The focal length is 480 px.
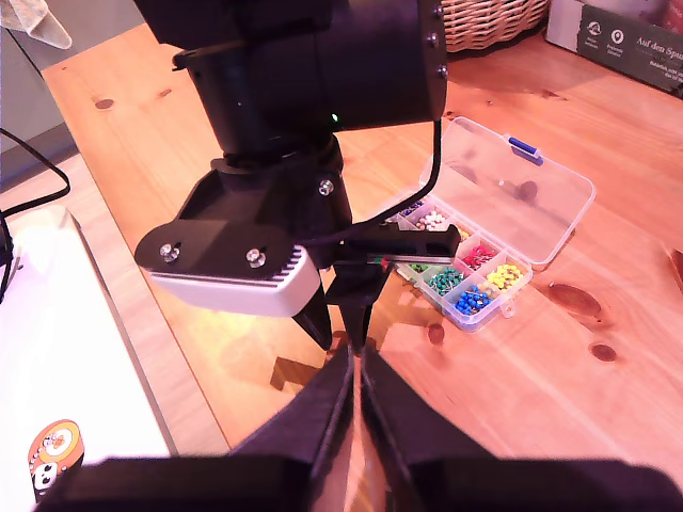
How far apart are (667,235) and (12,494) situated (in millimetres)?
471

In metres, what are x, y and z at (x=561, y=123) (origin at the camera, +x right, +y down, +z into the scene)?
(0.190, -0.121, 0.433)

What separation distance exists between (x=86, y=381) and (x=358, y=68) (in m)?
0.302

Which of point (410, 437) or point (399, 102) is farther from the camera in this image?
point (399, 102)

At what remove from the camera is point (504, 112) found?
459 millimetres

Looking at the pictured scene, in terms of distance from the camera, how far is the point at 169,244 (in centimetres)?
20.1

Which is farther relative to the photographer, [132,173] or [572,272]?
[132,173]

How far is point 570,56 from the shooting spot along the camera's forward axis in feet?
1.625

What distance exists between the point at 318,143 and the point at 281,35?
0.053 meters

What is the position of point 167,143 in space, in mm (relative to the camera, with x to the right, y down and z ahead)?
(-204, -129, 544)

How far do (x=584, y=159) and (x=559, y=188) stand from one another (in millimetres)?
40

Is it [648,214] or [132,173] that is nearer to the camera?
[648,214]

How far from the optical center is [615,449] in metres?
0.259

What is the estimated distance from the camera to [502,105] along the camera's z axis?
0.467 m

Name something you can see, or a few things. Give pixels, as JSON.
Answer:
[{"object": "low clear plastic compartment box", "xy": [539, 208]}]

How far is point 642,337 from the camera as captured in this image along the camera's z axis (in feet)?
0.969

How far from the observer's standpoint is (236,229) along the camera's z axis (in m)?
0.195

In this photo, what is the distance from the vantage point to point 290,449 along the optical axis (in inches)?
3.14
